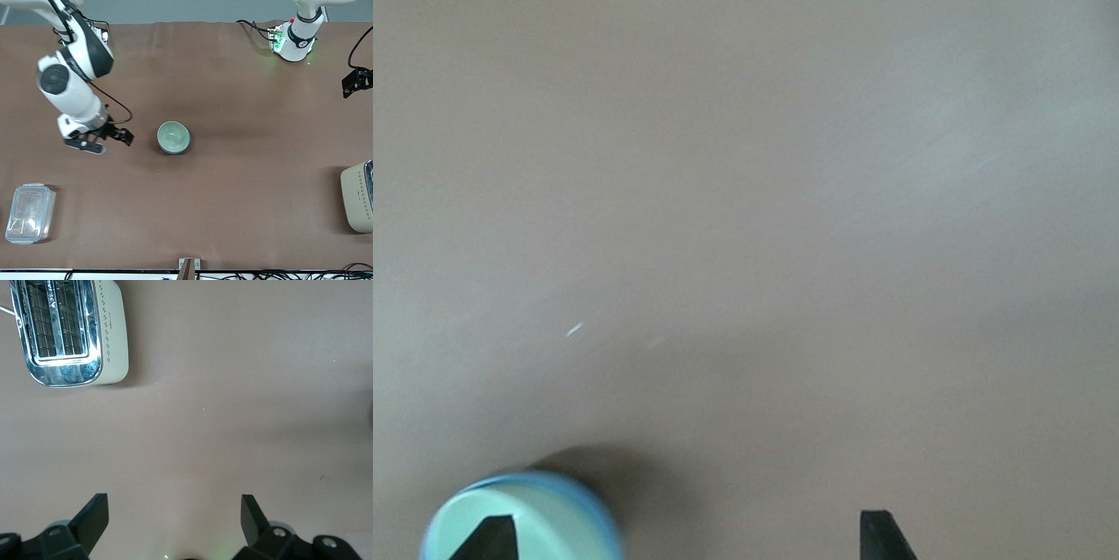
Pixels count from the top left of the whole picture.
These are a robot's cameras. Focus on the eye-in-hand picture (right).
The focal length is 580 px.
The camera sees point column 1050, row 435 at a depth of 15.0 inches.
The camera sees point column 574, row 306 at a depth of 15.9 inches.
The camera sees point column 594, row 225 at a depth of 15.7 inches.
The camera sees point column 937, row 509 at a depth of 15.3 inches.
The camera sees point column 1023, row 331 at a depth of 14.9 inches.
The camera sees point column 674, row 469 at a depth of 15.9 inches.
